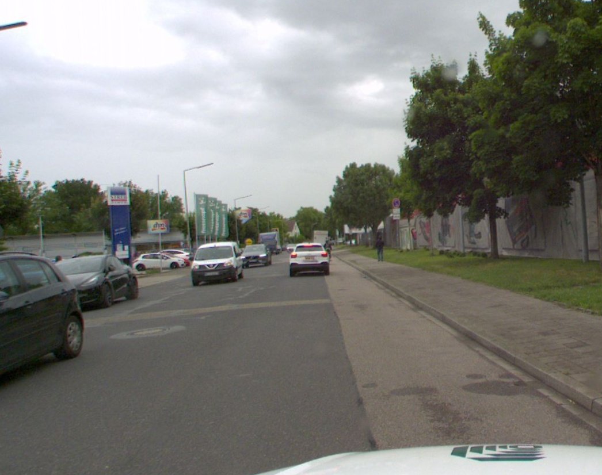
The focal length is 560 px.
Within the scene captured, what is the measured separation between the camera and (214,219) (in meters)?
64.4

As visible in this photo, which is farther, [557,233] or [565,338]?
[557,233]

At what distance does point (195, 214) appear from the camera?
5992cm

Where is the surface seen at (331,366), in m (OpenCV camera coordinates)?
(0.43, 1.57, 7.20)

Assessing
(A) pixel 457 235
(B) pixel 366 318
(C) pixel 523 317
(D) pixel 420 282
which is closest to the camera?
(C) pixel 523 317

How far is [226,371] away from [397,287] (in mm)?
10423

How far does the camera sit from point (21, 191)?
2998cm

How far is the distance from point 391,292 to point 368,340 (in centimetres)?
846

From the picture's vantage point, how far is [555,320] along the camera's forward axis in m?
8.19

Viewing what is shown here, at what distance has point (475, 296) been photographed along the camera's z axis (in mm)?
12478

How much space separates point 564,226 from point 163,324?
1506cm

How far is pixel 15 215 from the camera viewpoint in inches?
1177

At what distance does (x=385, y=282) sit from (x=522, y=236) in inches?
374

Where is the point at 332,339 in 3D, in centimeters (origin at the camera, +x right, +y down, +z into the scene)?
(56, 156, 900)

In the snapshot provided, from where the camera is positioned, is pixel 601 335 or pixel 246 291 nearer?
pixel 601 335

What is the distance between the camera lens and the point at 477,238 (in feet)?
106

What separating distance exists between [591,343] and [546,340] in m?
0.66

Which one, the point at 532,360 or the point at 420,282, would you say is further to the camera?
the point at 420,282

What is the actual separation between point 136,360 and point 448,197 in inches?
624

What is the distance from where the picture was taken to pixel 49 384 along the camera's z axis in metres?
8.05

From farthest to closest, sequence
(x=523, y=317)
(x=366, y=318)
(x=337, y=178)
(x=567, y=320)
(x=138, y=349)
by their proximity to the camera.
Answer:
1. (x=337, y=178)
2. (x=366, y=318)
3. (x=138, y=349)
4. (x=523, y=317)
5. (x=567, y=320)

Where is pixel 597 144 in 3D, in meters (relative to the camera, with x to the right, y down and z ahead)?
(7.35, -2.37, 12.66)

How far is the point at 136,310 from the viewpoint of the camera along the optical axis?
17.3 m
